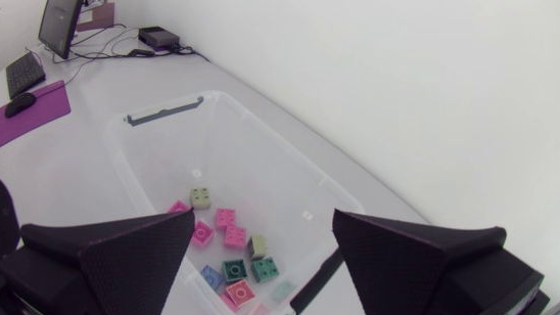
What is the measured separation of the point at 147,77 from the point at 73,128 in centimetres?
32.2

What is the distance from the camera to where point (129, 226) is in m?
0.057

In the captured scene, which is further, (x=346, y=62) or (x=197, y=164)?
(x=346, y=62)

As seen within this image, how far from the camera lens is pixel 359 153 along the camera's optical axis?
0.631 m

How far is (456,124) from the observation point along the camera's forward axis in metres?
0.431

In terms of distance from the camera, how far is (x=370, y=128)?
22.88 inches

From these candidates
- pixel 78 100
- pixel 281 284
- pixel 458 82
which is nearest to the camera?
pixel 281 284

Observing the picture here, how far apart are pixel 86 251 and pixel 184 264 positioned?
0.430 ft

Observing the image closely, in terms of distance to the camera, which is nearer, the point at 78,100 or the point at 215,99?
the point at 215,99

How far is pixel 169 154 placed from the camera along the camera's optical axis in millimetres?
338

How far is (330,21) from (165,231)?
617 millimetres

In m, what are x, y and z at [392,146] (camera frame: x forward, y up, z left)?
(0.560, 0.028, -0.297)

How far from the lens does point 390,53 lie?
0.471 metres

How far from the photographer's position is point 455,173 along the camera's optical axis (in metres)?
0.469

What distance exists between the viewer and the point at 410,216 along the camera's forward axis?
0.537 metres

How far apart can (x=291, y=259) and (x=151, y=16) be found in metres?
1.388

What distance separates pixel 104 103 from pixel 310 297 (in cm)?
65.0

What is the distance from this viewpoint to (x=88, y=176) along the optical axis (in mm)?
332

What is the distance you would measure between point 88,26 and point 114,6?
29.2 cm

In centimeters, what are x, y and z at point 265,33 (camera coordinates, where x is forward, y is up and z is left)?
(65.6, 39.0, 4.2)

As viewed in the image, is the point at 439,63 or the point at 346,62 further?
the point at 346,62

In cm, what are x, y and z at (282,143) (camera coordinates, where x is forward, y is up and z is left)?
(29.4, 1.7, -0.3)

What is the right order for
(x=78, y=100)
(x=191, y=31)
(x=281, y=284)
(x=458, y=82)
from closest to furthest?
1. (x=281, y=284)
2. (x=458, y=82)
3. (x=78, y=100)
4. (x=191, y=31)
